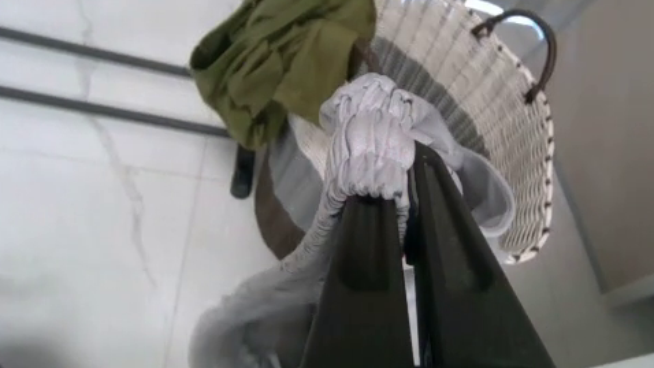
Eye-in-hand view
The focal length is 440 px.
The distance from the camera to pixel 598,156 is 110.2 cm.
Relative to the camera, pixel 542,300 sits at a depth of 100.3 cm.
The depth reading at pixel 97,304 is 73.8 cm.
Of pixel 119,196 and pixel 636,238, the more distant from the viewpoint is pixel 636,238.
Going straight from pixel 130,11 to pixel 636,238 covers 128.8 cm.
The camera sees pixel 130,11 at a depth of 103.6 cm.
